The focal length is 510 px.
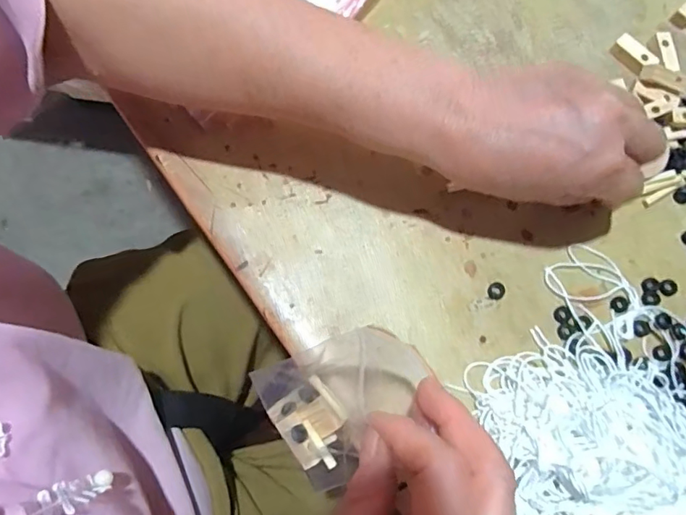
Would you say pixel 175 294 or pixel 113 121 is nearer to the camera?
pixel 175 294

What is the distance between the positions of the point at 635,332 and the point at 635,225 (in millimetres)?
69

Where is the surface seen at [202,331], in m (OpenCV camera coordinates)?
(-0.120, 0.063, 0.436)

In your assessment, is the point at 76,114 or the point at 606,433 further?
the point at 76,114

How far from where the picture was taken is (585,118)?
0.24m

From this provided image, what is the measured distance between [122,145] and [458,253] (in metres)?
1.12

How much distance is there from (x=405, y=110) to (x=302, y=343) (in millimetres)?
144

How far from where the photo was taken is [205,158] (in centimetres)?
33.3

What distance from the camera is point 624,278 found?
312mm

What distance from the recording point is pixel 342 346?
0.30m

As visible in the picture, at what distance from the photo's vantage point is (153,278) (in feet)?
1.44

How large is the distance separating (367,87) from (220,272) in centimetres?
25.0

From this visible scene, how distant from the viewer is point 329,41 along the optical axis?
0.24 meters

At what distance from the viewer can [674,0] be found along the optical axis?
36.1 centimetres

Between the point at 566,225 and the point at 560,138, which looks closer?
the point at 560,138

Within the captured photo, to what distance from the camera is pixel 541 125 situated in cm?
24.7

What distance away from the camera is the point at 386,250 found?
1.040ft

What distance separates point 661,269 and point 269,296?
0.794 ft

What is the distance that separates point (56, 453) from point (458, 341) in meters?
0.23

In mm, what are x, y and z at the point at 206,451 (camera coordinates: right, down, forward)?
(-109, 156, 410)

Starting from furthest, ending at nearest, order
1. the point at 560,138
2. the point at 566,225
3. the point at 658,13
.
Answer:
the point at 658,13, the point at 566,225, the point at 560,138

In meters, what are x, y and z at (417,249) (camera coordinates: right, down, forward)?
(0.046, -0.005, 0.319)

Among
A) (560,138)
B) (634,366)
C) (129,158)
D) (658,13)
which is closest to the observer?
(560,138)
